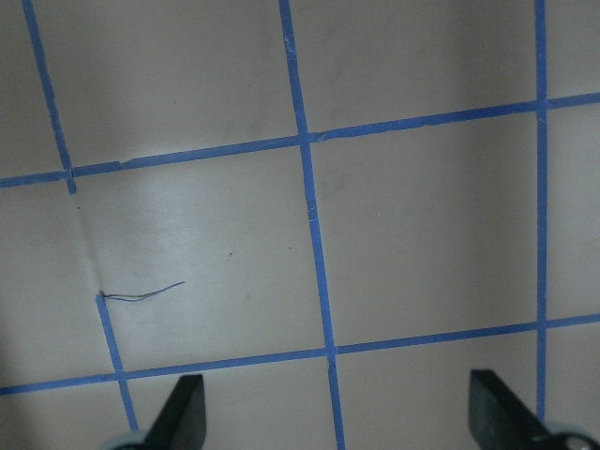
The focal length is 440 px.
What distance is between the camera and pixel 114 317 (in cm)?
49.1

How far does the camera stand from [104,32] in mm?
419

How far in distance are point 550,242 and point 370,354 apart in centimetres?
23.1

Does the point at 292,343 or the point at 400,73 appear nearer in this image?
the point at 400,73

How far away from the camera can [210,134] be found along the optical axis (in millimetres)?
442

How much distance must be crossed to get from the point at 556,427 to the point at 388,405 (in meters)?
0.207

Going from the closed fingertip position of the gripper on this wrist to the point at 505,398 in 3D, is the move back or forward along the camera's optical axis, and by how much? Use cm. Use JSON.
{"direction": "back", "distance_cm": 3.7}

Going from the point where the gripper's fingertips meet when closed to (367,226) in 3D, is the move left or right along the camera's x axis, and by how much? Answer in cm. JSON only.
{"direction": "right", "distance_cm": 5.8}

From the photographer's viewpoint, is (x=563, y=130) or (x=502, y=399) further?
(x=563, y=130)

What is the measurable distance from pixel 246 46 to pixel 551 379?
0.501 meters

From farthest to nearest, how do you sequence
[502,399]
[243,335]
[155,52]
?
[243,335] → [155,52] → [502,399]

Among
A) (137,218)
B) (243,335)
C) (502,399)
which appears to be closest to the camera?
(502,399)

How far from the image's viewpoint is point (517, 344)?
49.6 centimetres

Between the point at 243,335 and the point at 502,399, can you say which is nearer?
the point at 502,399

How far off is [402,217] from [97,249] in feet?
1.083

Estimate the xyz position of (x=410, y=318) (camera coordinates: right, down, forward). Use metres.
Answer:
(0.121, 0.105, 0.489)

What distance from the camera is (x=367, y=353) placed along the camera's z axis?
19.68 inches

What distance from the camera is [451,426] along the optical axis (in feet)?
1.713

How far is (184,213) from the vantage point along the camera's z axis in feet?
1.514

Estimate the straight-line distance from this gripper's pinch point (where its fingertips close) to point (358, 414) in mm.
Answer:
400

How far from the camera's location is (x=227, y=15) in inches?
16.33

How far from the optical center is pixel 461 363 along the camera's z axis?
19.76 inches

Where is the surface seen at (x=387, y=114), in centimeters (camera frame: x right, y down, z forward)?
(8.6, -11.0, 43.6)

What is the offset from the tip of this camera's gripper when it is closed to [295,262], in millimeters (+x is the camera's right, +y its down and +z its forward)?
(-18, -16, 314)

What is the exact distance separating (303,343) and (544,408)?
29.9cm

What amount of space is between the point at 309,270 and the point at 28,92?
0.338m

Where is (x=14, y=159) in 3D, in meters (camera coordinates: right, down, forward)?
(-0.297, -0.067, 0.449)
